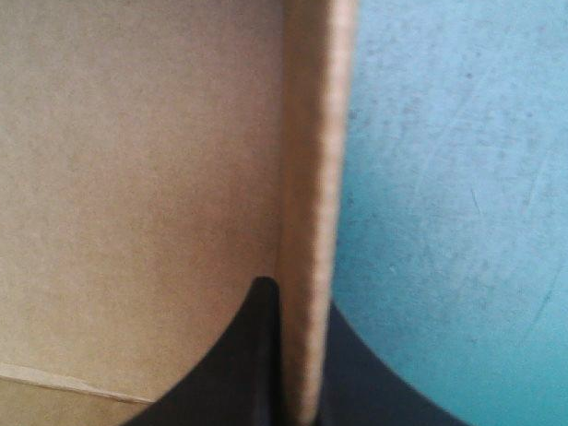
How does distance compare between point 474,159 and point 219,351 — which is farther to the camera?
point 474,159

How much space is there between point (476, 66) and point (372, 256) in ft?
0.312

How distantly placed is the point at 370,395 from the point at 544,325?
0.174 m

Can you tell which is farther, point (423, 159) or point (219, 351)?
point (423, 159)

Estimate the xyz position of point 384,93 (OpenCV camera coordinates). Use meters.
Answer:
(0.045, -0.053, 0.202)

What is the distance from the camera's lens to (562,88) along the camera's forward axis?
19.4cm

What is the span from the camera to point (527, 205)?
0.664 ft

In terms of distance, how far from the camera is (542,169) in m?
0.200

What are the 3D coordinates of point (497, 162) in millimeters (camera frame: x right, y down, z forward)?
(94, -22, 201)

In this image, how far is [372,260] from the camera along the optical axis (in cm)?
21.3

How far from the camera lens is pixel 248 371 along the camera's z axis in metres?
0.078

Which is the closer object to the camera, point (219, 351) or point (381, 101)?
point (219, 351)

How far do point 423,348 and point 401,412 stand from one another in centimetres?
16.3

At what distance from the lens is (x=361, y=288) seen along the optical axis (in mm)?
215

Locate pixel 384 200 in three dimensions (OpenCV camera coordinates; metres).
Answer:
(0.046, -0.006, 0.209)

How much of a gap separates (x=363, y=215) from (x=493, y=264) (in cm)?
6.1

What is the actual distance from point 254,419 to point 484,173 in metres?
0.173

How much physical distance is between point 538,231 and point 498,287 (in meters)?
0.030

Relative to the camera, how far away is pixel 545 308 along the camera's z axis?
20.8 cm

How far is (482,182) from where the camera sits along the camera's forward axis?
7.99 inches

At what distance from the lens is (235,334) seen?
0.091 m
